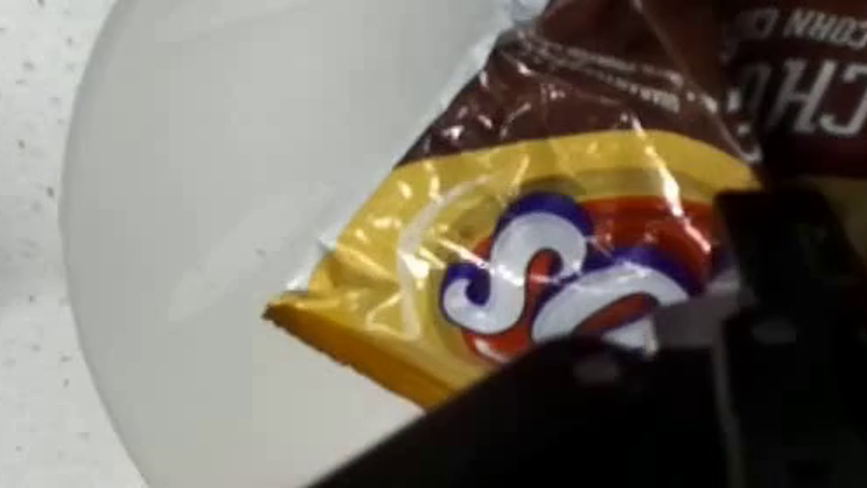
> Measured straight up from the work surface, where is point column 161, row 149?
Its height is 3.2 inches.
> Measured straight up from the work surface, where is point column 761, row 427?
It's 6.3 inches up.
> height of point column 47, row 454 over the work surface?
It's 0.0 inches up.
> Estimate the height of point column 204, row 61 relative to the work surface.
It's 3.1 inches up.
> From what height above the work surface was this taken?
It's 9.3 inches up.
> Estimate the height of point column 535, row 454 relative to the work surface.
It's 6.3 inches up.
